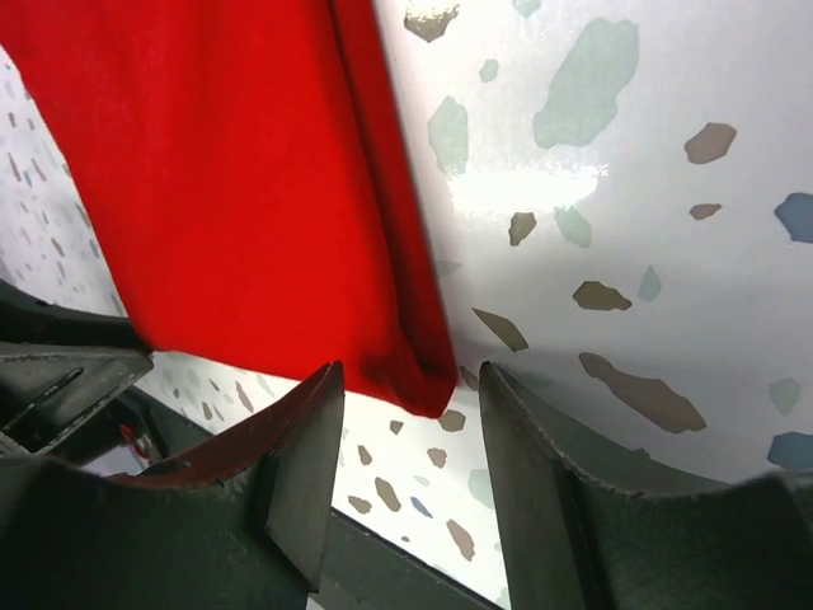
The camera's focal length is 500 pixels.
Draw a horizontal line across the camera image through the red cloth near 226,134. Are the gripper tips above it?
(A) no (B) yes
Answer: (A) no
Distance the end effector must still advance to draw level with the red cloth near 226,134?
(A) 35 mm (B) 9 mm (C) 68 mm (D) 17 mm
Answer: (C) 68 mm
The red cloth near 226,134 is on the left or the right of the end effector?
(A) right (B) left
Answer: (B) left
